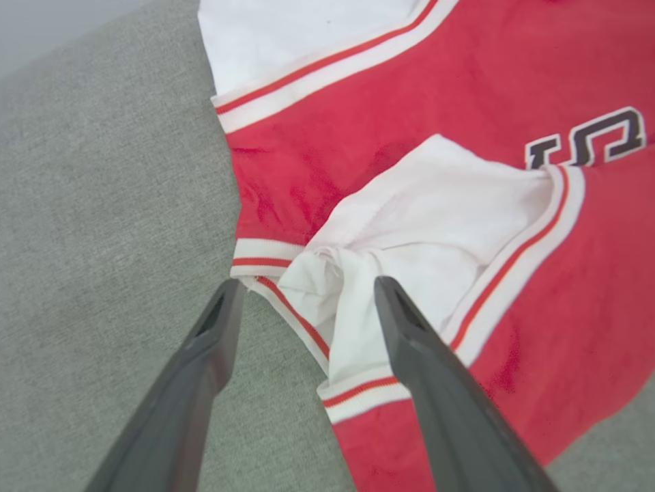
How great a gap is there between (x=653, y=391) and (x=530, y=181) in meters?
0.128

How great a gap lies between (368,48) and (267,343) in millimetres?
174

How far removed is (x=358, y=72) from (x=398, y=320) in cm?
15.7

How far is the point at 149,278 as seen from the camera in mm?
180

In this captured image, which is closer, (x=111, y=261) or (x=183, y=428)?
(x=183, y=428)

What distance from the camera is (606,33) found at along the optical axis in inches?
8.10

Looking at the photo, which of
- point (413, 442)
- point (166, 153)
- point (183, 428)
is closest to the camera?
point (183, 428)

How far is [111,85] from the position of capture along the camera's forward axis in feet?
0.691

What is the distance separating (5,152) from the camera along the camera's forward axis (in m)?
0.200

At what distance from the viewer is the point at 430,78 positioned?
197mm

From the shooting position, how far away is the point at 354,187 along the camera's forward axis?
0.600ft

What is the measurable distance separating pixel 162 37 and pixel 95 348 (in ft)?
0.670

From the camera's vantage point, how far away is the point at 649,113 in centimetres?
19.8

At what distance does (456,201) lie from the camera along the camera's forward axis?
0.575 ft

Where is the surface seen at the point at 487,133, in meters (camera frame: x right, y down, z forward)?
(0.091, -0.064, 0.194)

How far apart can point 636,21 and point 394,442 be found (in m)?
0.287

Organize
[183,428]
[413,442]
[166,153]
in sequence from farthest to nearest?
[166,153]
[413,442]
[183,428]

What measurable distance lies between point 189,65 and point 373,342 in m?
0.206

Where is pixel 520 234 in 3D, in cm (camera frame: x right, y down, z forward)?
(9.6, -0.6, 17.3)

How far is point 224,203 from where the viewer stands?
0.623 feet

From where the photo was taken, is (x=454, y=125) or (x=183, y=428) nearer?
(x=183, y=428)

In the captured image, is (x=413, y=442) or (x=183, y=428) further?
(x=413, y=442)

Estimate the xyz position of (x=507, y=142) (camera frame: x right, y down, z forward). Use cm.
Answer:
(10.2, -5.9, 19.3)
